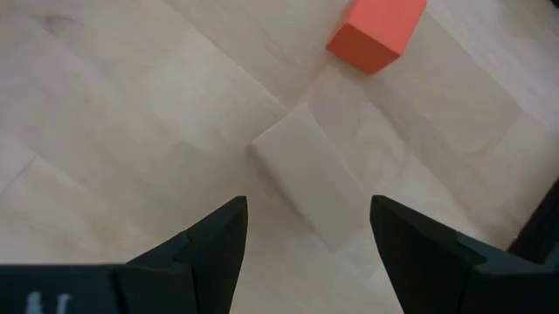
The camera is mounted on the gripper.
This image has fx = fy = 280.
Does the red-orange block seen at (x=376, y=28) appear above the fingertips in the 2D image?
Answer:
Yes.
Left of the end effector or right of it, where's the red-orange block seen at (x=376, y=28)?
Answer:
Going by the photo, right.
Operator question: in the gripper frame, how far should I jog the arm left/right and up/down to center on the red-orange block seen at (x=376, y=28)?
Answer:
The gripper should go 3.2 cm right and 6.6 cm up.
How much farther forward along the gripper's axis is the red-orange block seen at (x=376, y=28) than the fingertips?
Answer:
4.2 cm more.
